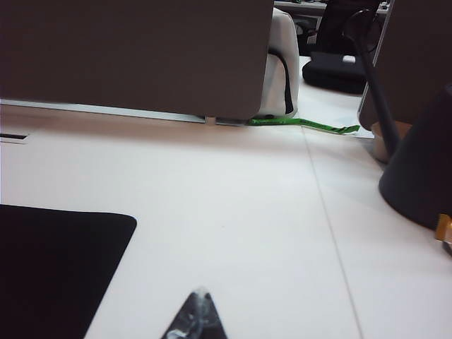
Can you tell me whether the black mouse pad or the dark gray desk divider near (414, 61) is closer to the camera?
black mouse pad

